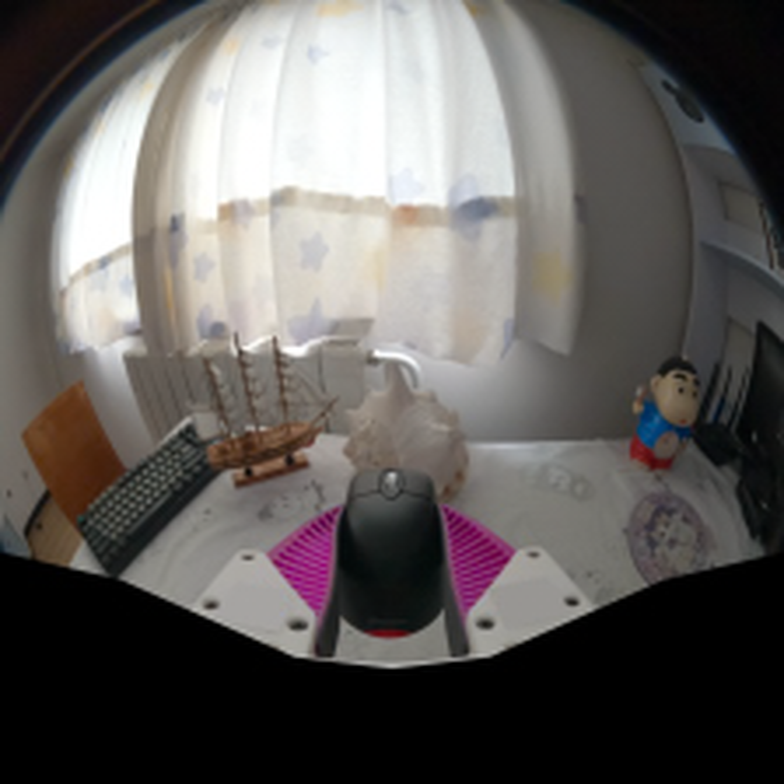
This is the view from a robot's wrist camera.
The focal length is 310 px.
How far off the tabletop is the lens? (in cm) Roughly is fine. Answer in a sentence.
The lens's height over the tabletop is 34 cm.
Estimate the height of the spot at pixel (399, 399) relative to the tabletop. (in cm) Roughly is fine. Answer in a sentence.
Measured up from the tabletop, the spot at pixel (399, 399) is at 14 cm.
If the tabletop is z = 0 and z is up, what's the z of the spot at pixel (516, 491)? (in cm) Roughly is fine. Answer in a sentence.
The spot at pixel (516, 491) is 0 cm above the tabletop.
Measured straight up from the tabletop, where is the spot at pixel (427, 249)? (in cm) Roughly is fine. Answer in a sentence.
Measured up from the tabletop, the spot at pixel (427, 249) is at 32 cm.
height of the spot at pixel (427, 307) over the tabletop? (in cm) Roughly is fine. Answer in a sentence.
The spot at pixel (427, 307) is 21 cm above the tabletop.
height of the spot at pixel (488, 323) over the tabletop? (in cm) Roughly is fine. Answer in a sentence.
Relative to the tabletop, the height of the spot at pixel (488, 323) is 20 cm.
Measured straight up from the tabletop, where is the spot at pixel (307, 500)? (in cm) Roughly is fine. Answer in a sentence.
Measured up from the tabletop, the spot at pixel (307, 500) is at 0 cm.
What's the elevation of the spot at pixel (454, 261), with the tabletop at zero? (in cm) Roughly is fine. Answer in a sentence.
Measured up from the tabletop, the spot at pixel (454, 261) is at 30 cm.
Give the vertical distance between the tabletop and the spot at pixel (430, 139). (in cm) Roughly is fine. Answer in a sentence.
Relative to the tabletop, the height of the spot at pixel (430, 139) is 56 cm.
